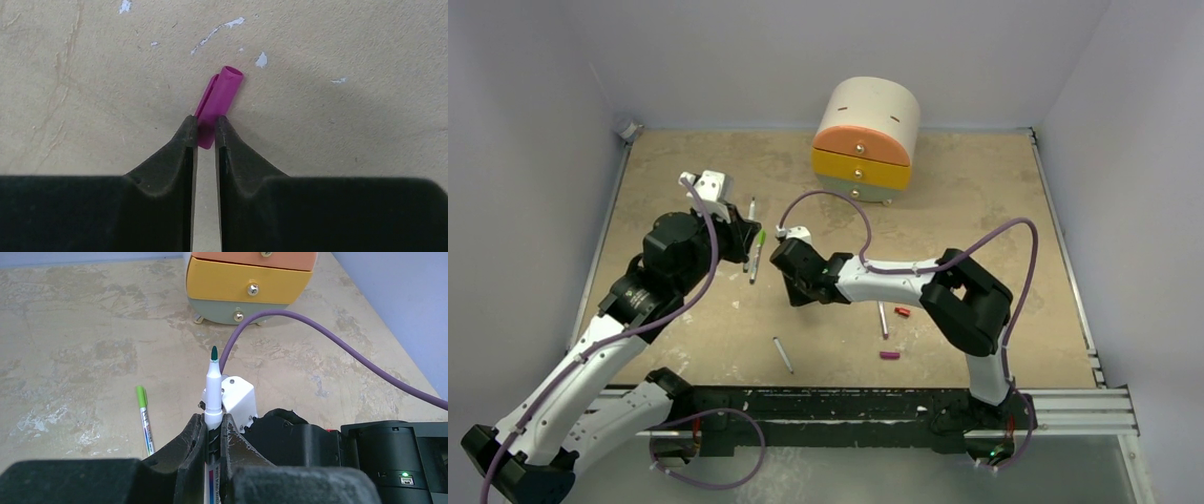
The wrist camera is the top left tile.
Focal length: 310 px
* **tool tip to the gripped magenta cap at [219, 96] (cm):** 1.4
